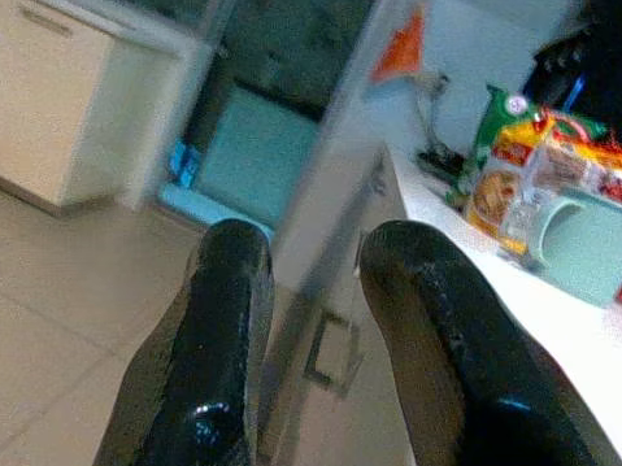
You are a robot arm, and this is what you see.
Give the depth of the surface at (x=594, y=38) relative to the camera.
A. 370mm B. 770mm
B
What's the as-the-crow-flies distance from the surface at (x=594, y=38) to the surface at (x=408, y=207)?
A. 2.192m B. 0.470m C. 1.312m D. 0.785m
B
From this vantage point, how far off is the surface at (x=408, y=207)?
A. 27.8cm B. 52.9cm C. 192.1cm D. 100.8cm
B
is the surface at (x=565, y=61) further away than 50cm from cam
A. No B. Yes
B
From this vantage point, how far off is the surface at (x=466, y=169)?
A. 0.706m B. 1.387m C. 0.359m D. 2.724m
A
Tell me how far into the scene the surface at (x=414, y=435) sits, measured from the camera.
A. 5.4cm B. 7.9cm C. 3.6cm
B
